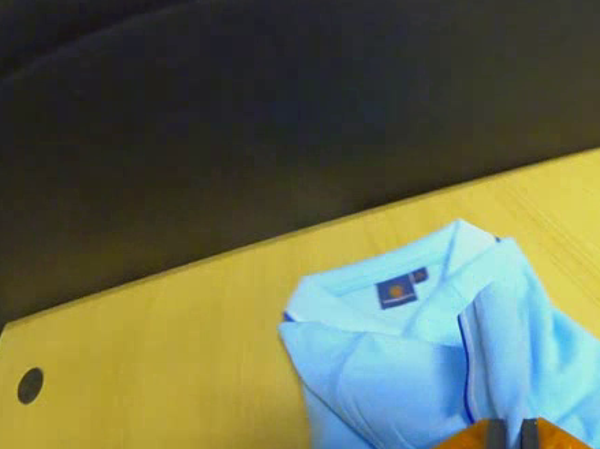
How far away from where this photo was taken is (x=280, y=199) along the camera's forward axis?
1.299ft

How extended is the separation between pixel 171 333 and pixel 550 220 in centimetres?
33.9

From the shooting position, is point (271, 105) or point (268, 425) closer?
point (268, 425)

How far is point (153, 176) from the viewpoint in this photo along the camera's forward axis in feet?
1.21

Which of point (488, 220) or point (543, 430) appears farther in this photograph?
point (488, 220)

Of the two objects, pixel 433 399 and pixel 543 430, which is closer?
pixel 543 430

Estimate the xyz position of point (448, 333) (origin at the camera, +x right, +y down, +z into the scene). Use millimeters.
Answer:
(86, 76, 245)

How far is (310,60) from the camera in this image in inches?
12.09

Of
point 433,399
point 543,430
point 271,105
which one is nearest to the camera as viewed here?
point 543,430

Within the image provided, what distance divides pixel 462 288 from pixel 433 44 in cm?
20.8

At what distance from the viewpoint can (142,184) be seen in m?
0.37

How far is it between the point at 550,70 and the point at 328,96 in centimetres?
19.1

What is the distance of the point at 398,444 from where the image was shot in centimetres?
19.0

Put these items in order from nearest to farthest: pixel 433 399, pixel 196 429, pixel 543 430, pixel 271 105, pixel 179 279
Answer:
pixel 543 430 → pixel 433 399 → pixel 196 429 → pixel 271 105 → pixel 179 279

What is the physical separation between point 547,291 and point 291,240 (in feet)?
0.79

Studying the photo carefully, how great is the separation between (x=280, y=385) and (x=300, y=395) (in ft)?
0.06

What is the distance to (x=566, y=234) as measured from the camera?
0.947ft

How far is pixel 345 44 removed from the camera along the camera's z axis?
29.9 cm

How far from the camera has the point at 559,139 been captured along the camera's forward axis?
358mm

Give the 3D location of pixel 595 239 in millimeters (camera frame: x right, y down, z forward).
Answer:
(216, 13, 270)

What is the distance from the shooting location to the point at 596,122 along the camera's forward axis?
34.6 cm

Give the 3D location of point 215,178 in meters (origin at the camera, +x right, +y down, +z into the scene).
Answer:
(-0.076, -0.043, 0.375)

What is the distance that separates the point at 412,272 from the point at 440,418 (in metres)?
0.14
